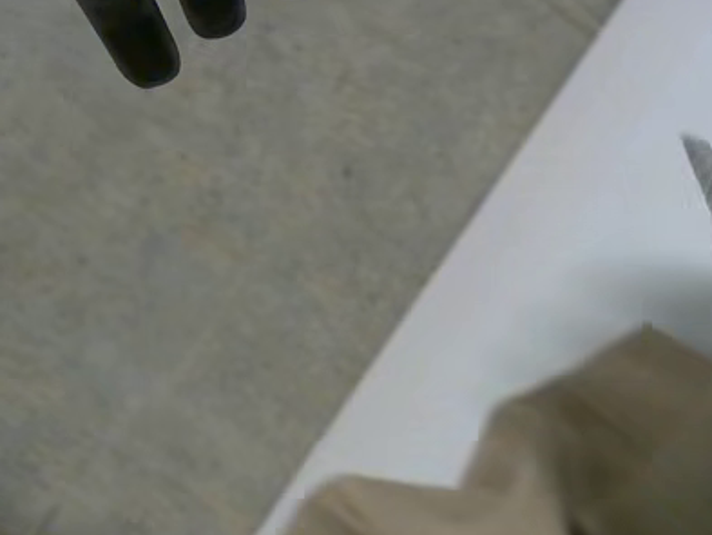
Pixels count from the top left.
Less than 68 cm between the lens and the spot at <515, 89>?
yes
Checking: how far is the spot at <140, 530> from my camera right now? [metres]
0.557
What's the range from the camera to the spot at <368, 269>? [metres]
0.547
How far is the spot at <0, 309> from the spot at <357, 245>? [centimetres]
25.5
